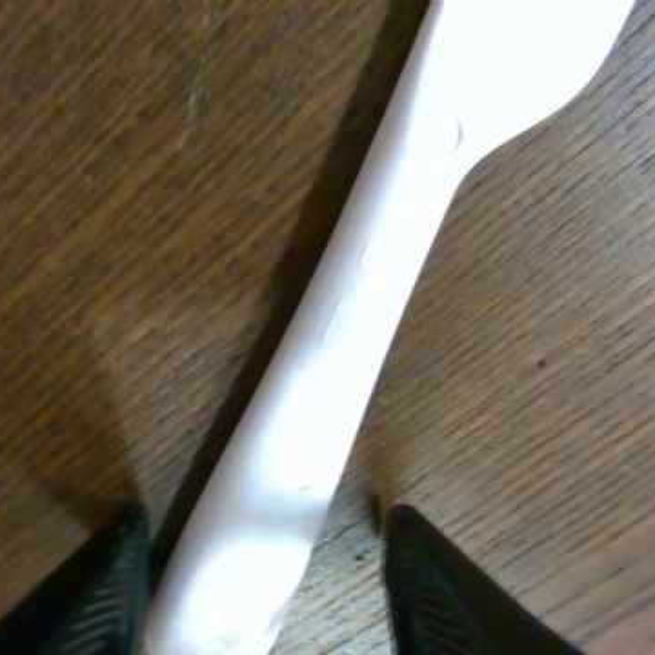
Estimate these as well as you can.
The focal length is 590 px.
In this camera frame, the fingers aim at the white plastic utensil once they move up.
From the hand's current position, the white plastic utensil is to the right.
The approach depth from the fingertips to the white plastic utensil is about 6 millimetres.
